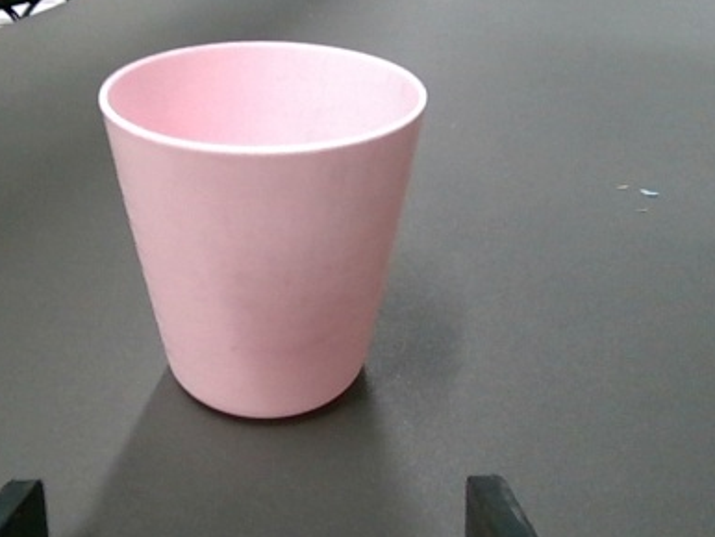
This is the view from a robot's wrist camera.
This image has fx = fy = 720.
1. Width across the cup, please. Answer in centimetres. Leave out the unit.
6.4
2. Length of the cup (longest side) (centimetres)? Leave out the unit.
9.9
